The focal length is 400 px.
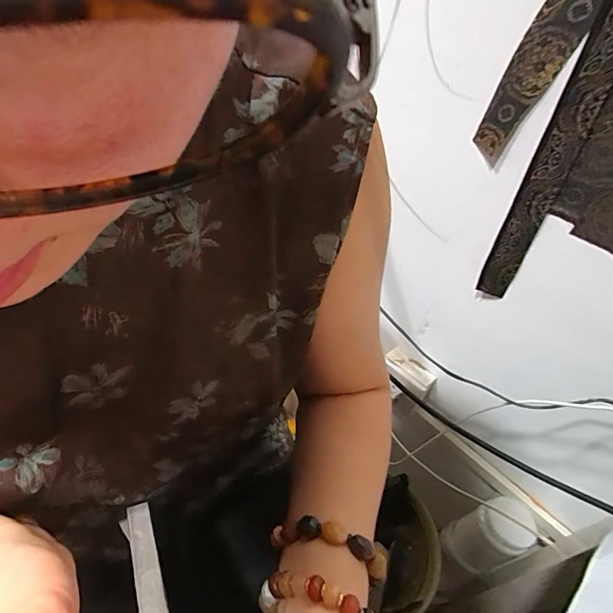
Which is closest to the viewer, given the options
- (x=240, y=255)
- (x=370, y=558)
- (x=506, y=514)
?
(x=240, y=255)

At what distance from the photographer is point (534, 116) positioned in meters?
0.424

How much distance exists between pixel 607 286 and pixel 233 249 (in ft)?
1.413

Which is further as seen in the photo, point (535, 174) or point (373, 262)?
point (535, 174)

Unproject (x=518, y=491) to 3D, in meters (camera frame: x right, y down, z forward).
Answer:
(0.332, 0.293, 0.667)

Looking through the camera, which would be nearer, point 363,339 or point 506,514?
point 363,339

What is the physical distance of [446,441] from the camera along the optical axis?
2.359 ft

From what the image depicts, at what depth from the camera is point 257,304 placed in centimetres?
22.9

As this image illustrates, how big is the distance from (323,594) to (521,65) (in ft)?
1.637

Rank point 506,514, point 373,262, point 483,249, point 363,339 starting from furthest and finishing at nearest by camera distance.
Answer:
point 506,514
point 483,249
point 363,339
point 373,262

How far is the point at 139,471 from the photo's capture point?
248 mm

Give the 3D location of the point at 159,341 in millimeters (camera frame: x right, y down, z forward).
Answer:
(-81, 19, 211)

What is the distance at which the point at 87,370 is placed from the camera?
20.3cm

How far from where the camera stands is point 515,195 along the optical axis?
18.55 inches

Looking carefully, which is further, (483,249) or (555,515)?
(555,515)

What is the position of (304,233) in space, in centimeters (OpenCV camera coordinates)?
(-0.2, -4.1, 22.2)

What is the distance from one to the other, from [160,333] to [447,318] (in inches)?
19.68

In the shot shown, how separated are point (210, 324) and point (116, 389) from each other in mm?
64

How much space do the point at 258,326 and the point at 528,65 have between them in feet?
1.316

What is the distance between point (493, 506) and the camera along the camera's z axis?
634mm

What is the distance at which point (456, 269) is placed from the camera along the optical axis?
578 millimetres

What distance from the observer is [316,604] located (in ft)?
0.712

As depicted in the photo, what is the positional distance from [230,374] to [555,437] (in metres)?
0.541
